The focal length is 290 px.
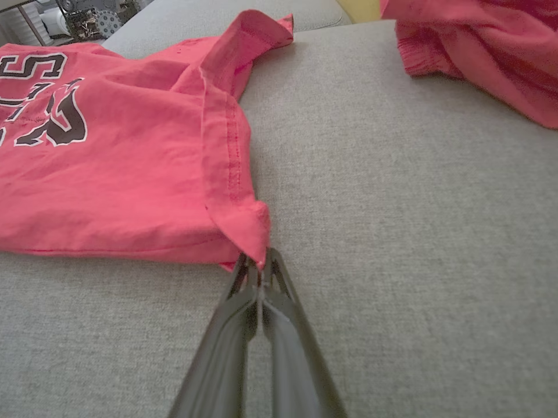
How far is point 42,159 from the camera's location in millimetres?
183

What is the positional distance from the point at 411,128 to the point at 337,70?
9.0cm

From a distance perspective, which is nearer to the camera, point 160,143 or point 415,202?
point 415,202

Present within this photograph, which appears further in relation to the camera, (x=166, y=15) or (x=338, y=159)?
(x=166, y=15)

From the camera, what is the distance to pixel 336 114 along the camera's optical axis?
0.19m

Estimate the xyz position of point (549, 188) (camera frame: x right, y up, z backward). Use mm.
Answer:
(120, 9, -133)

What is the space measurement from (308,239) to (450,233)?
5.8cm

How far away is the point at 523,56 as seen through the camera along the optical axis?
147 millimetres

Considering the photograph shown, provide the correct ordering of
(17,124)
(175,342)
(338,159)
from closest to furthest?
(175,342), (338,159), (17,124)

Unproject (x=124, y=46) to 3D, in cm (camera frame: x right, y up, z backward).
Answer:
(-30.1, 31.8, -55.5)

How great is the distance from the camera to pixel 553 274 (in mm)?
108

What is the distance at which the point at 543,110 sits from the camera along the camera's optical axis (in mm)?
158

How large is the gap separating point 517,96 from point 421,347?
14.8cm

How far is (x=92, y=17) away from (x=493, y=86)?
3.10m

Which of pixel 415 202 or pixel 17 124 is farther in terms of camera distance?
pixel 17 124

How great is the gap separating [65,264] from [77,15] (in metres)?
3.16

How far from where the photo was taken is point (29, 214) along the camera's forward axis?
13.2 centimetres

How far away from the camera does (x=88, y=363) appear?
0.337ft

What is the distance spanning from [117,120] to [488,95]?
228mm

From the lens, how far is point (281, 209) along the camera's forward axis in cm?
13.9

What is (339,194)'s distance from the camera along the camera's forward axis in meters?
0.14

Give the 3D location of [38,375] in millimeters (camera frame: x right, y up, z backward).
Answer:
(-98, -67, -101)

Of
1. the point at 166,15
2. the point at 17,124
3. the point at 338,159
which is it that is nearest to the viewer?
the point at 338,159
